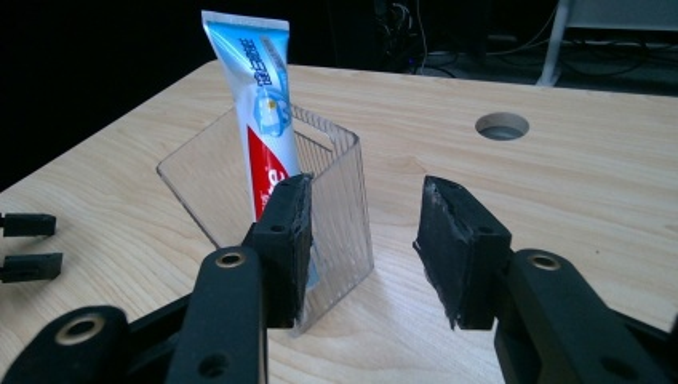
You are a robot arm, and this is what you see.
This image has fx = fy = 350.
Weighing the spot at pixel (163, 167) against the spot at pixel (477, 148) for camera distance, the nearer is the spot at pixel (163, 167).
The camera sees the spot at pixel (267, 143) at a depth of 21.1 cm.
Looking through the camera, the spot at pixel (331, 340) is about 22.8 cm away.
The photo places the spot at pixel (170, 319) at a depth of 6.6 cm.
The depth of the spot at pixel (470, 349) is 20.7 cm.
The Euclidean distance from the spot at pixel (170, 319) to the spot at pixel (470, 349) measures 19.3 cm.
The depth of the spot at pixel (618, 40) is 155.9 cm.
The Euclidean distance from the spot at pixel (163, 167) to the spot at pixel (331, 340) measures 15.7 cm.
